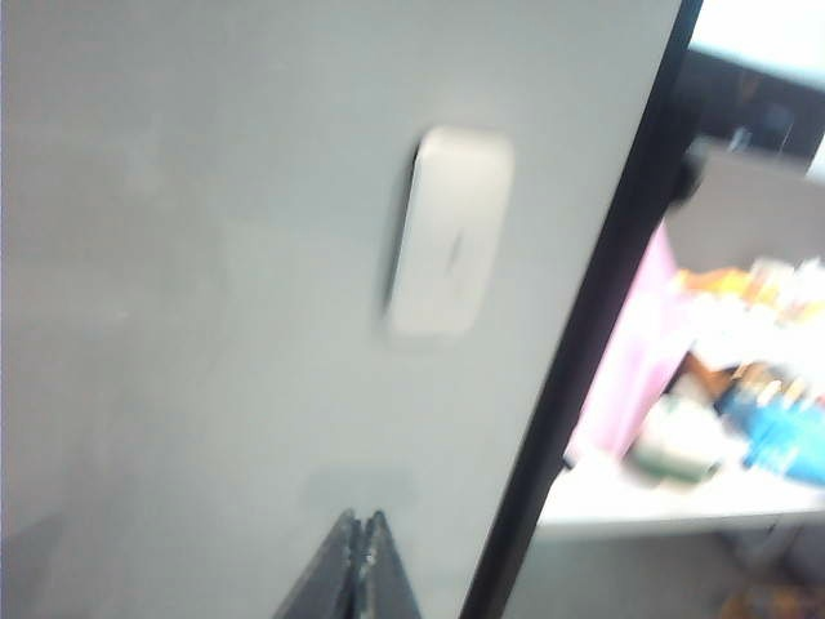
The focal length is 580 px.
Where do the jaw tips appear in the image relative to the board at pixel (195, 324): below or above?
below
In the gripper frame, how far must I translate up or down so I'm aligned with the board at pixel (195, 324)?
12.8 cm down
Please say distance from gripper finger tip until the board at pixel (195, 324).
~32.1 cm
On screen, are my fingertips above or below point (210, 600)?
above
